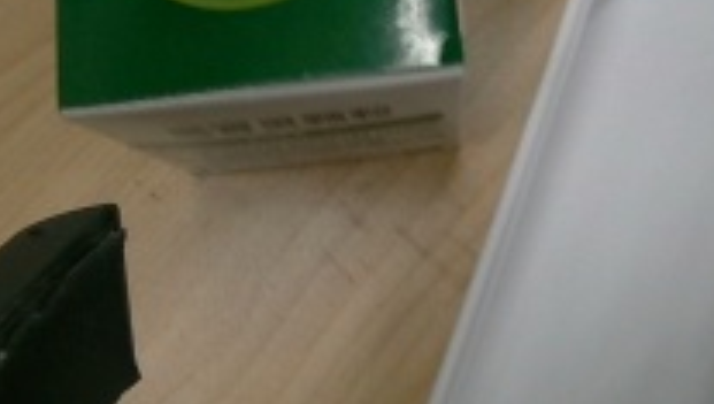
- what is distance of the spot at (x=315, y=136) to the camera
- That's 16.9 centimetres.
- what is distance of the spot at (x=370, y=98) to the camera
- That's 14.1 centimetres.
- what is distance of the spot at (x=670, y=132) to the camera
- That's 19.8 centimetres.
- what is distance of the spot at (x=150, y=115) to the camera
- That's 13.9 centimetres.
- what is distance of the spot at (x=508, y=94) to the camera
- That's 20.4 centimetres.
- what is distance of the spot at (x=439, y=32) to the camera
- That's 12.9 centimetres.
